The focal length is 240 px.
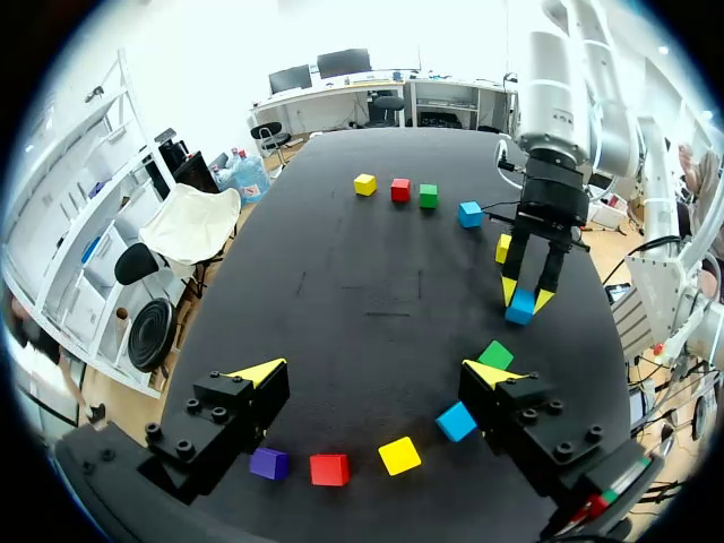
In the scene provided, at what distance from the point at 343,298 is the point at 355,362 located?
0.291 ft

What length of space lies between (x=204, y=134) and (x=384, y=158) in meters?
2.221

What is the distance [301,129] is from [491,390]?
12.047ft

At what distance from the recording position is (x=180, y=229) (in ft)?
3.349

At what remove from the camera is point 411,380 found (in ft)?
0.774

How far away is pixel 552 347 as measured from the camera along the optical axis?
0.228 meters

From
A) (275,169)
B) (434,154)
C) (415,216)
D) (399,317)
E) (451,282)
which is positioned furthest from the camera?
(275,169)

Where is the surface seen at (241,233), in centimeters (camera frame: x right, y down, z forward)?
(-26.4, -8.6, 42.1)

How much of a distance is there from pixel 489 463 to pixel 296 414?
0.699ft

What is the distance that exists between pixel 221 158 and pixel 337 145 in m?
1.935

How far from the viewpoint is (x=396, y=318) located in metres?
0.283

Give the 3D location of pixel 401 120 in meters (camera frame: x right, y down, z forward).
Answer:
(0.279, -1.564, 2.008)

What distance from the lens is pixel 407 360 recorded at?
0.250m

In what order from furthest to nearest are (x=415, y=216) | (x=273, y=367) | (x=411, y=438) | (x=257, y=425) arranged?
1. (x=415, y=216)
2. (x=411, y=438)
3. (x=273, y=367)
4. (x=257, y=425)

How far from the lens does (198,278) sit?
1201mm

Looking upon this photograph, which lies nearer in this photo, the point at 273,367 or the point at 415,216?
the point at 273,367

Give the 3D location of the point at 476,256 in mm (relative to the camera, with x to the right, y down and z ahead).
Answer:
(153, -30, 327)

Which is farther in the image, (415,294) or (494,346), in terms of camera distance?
(415,294)

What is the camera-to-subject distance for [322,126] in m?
2.782

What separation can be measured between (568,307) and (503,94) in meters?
2.880

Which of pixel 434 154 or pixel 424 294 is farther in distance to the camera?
pixel 434 154

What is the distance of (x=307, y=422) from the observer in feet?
0.704

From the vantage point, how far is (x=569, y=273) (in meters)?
0.288
